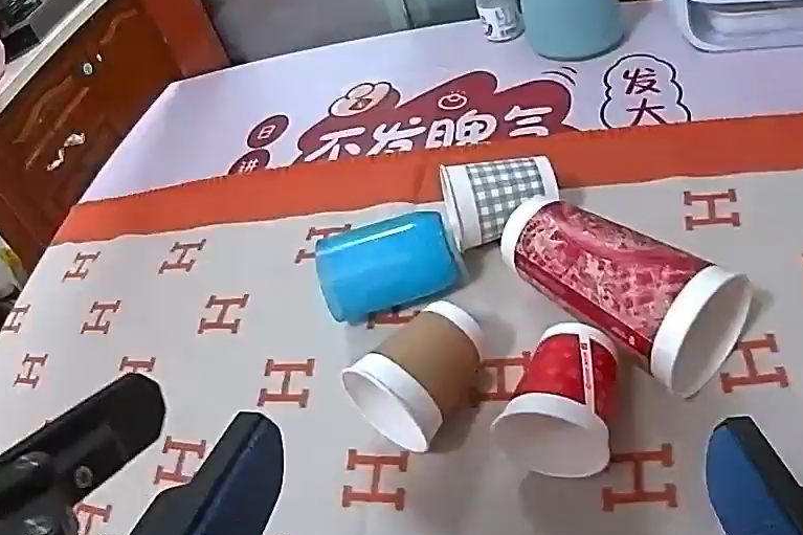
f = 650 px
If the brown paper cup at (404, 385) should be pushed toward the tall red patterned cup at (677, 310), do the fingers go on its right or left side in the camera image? left
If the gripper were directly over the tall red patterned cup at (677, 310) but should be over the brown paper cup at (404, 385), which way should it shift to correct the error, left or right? left
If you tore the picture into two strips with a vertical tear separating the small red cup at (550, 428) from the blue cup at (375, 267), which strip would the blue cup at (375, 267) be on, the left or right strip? left
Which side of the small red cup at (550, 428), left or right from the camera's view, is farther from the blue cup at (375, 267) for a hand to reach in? right
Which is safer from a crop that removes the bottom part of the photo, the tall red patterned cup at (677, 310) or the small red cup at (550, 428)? the tall red patterned cup
